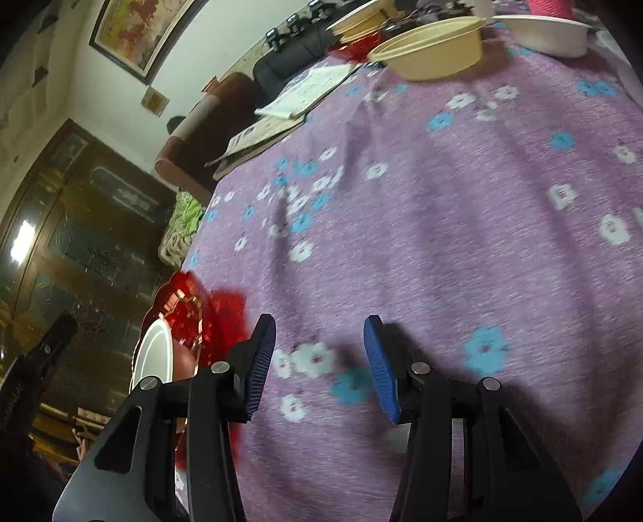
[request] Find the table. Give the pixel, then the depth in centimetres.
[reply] <441, 225>, 12.8 cm
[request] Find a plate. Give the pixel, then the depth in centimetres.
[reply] <182, 298>, 23.5 cm
